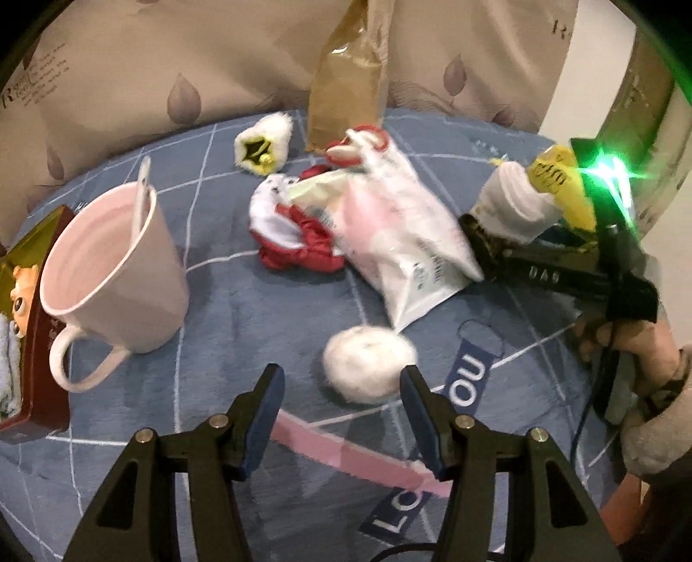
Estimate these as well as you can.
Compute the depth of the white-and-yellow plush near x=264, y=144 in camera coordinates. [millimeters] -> About 220 millimeters from the camera.
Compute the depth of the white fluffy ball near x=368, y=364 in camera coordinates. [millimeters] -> About 122 millimeters from the camera.
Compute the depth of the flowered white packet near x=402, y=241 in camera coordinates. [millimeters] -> About 142 millimeters from the camera.
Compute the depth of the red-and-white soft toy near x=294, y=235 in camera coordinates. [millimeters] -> About 160 millimeters from the camera.
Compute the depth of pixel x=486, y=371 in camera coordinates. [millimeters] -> About 154 millimeters from the camera.
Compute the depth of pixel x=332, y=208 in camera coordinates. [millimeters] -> About 170 millimeters from the camera.
